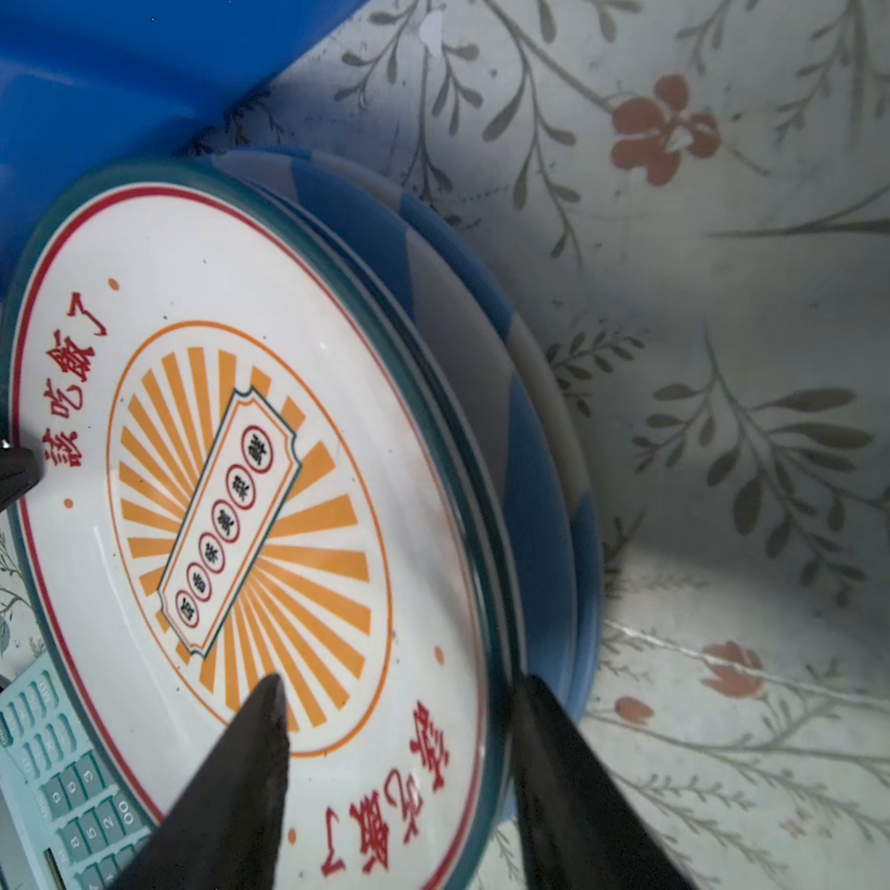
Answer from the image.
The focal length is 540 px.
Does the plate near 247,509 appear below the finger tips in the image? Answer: no
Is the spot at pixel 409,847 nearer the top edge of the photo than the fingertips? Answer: no
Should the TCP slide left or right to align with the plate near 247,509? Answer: left
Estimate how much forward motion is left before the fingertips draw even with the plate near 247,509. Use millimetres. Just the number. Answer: 60
